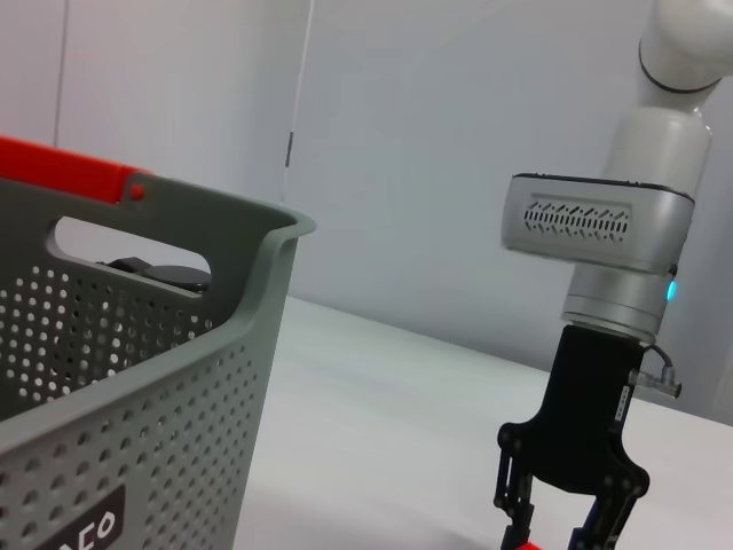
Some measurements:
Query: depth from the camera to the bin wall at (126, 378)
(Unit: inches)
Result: 8.7
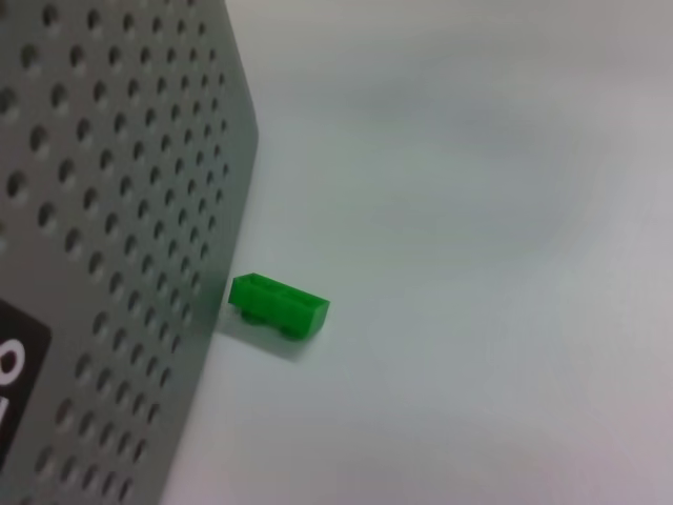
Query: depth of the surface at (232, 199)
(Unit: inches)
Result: 8.8
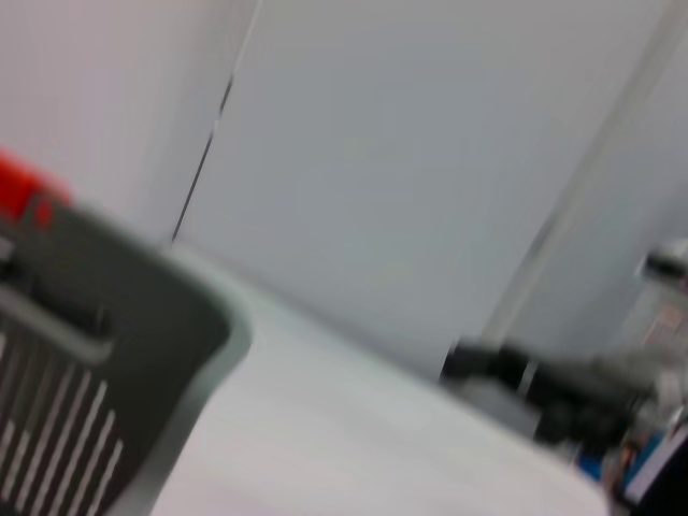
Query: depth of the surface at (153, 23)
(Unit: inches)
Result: 21.9
